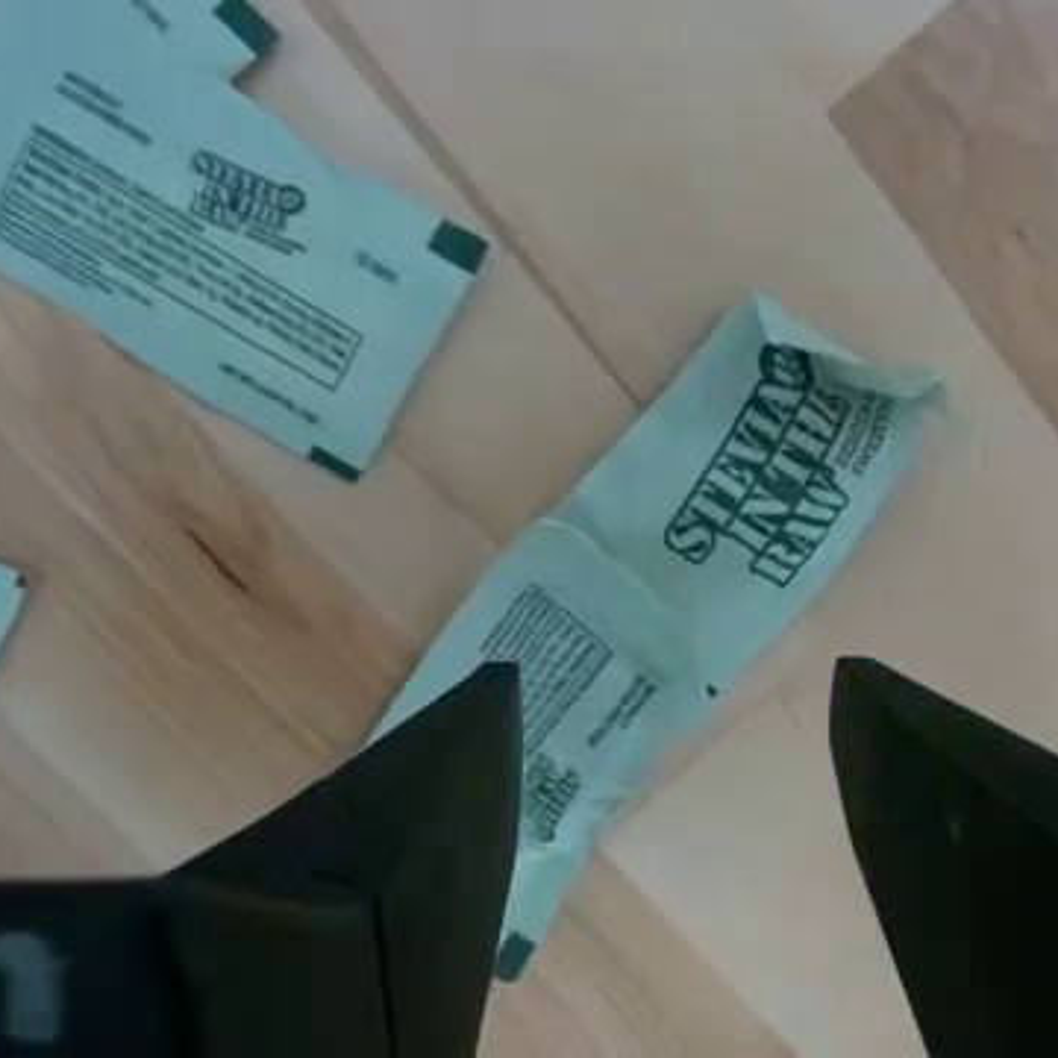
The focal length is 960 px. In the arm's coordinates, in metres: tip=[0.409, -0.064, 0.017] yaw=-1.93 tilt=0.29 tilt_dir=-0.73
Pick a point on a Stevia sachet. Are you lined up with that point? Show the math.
Stevia sachet: pixel (639, 630)
Where the gripper would land: (662, 672)
Gap right in the picture ≈ -0.003 m
Gap up in the picture ≈ 0.005 m
Picture right, in the arm's axes = (cos(yaw), sin(yaw)) = (cos(-1.93), sin(-1.93)) = (-0.352, -0.936)
Picture up, in the arm's axes = (-sin(yaw), cos(yaw)) = (0.936, -0.352)
Move = gap right · picture right + gap up · picture up = -0.003 · (-0.352, -0.936) + 0.005 · (0.936, -0.352) = (0.006, 0.001) m
Goal = tip + move = (0.409, -0.064) + (0.006, 0.001) = (0.415, -0.063) m
Length of the move = √(0.006² + 0.001²) = 0.006 m
Lined up (within 0.02 m)? 0.006 < 0.02, so yes
